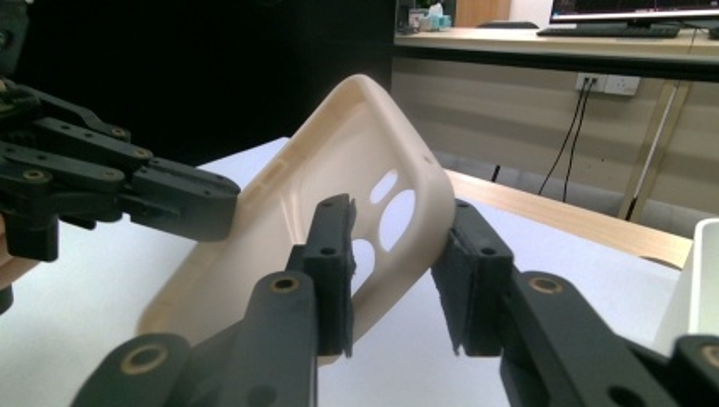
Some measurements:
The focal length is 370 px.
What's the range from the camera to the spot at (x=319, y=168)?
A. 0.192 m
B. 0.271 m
A. 0.192 m
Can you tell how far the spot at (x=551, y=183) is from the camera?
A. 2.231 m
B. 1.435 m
B. 1.435 m
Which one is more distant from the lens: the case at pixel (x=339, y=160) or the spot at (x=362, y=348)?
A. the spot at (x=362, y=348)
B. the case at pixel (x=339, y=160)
A. the spot at (x=362, y=348)
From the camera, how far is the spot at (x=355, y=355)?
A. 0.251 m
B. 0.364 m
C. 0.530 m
A. 0.251 m
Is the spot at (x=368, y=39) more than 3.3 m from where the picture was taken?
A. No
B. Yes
A. No
